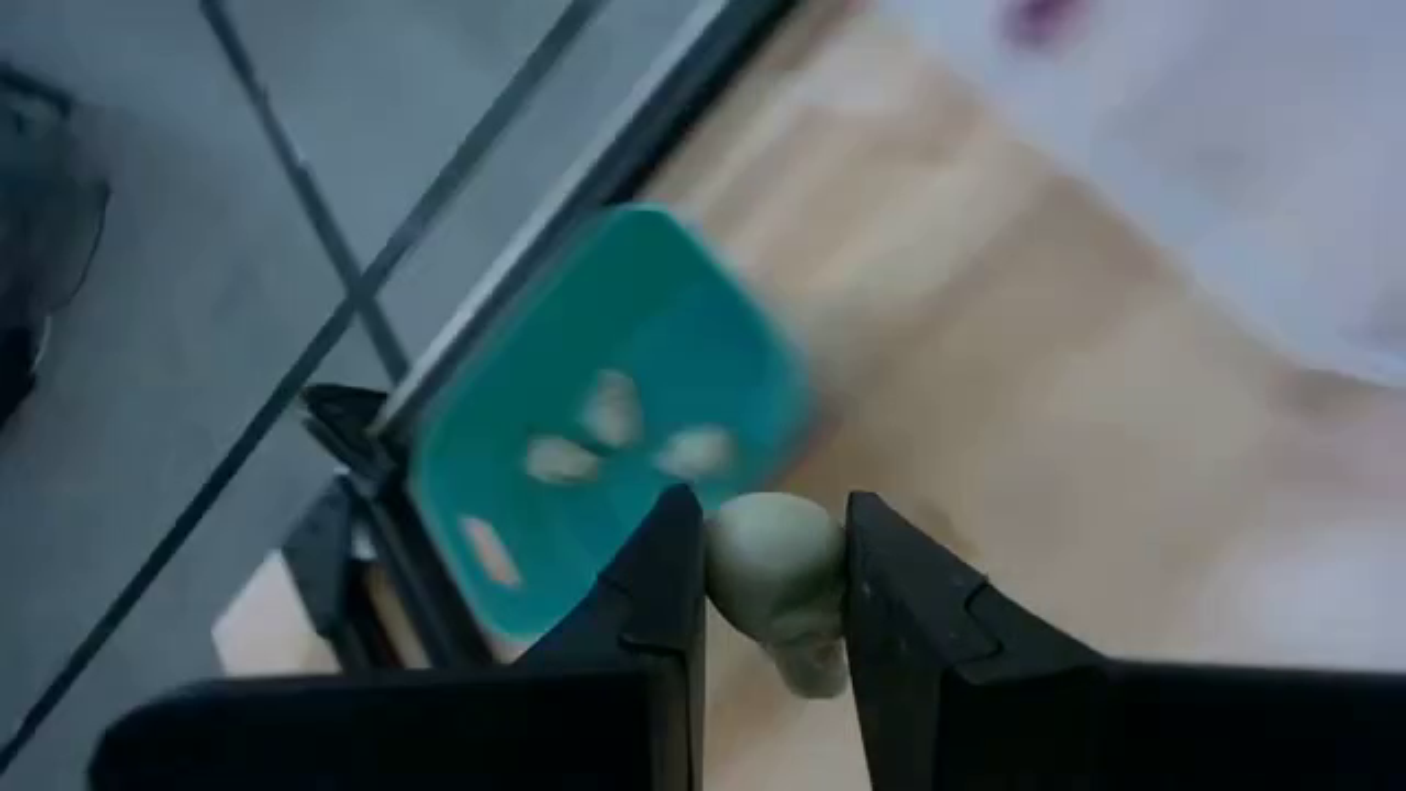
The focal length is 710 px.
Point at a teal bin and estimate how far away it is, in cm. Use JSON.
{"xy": [642, 310], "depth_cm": 29.9}
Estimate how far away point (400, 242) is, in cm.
171.9
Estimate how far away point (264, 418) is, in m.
1.877
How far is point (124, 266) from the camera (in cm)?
237.9
